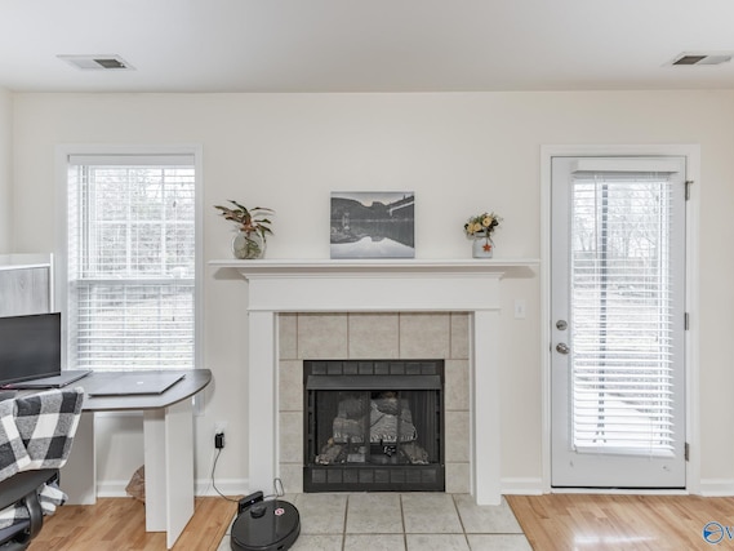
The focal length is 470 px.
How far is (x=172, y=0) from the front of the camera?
6.25 ft

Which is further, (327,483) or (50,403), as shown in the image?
(327,483)

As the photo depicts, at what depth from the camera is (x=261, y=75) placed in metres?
2.70

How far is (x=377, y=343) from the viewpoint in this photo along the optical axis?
3.01m

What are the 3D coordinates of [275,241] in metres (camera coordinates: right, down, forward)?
(-0.58, -0.21, 3.00)

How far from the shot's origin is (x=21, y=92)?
297 cm

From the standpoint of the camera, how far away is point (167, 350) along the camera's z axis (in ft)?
10.00

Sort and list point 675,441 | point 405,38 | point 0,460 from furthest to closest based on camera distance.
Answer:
1. point 675,441
2. point 405,38
3. point 0,460

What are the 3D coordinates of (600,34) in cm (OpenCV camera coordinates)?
(108, -111, 218)

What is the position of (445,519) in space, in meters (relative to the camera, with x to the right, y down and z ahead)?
(0.45, 1.38, 2.69)

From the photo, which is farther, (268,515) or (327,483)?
(327,483)

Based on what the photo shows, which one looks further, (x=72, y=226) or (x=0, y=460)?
(x=72, y=226)

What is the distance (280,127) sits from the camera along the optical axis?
299 cm

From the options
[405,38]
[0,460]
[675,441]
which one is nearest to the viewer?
[0,460]

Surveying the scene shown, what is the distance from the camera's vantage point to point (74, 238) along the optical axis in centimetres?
304

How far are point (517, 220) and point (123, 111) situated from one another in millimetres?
2571

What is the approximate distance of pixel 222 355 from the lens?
3.02 meters

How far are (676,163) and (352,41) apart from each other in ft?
7.00

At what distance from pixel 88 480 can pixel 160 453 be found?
75 centimetres

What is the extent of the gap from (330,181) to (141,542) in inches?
89.4

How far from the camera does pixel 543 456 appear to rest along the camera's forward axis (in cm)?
298

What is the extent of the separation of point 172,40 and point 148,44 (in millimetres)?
133

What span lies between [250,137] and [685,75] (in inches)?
102
